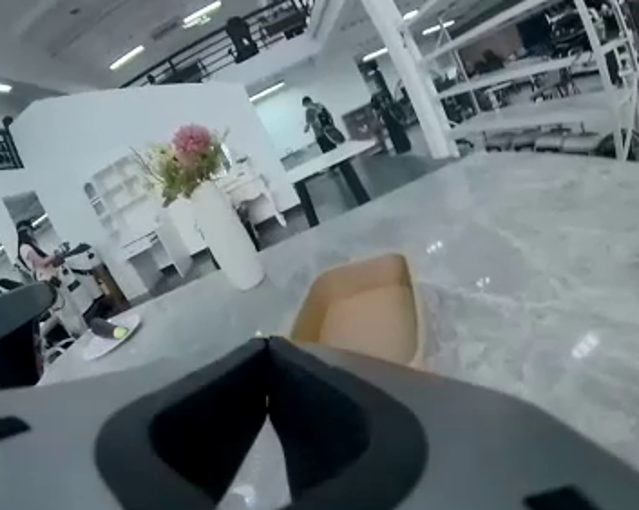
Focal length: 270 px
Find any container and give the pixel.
<362, 308>
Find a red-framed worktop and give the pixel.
I don't see any red-framed worktop in this image.
